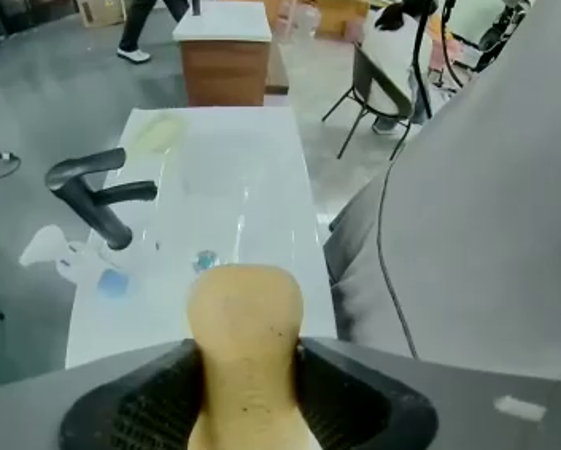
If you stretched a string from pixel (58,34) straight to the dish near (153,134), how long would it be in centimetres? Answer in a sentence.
As the crow flies, pixel (58,34) to the dish near (153,134) is 353.5cm.
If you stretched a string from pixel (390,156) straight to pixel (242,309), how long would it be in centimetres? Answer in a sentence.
As the crow flies, pixel (390,156) to pixel (242,309) is 198.2cm.
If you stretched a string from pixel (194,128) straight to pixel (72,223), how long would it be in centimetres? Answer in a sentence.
As the crow flies, pixel (194,128) to pixel (72,223) is 80.0cm.
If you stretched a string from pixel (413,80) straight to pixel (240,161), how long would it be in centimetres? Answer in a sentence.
As the crow flies, pixel (413,80) to pixel (240,161) is 136.7cm.
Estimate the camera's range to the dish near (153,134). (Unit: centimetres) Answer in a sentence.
As far as I can tell, the dish near (153,134) is 47.2cm from the camera.
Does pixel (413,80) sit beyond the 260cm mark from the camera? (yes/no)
no
